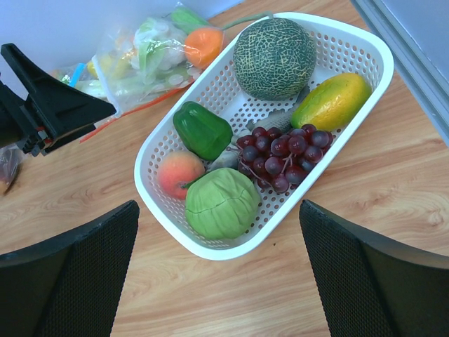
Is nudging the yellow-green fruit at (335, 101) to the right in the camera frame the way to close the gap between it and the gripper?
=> no
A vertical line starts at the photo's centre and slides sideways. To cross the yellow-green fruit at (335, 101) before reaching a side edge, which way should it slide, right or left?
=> right
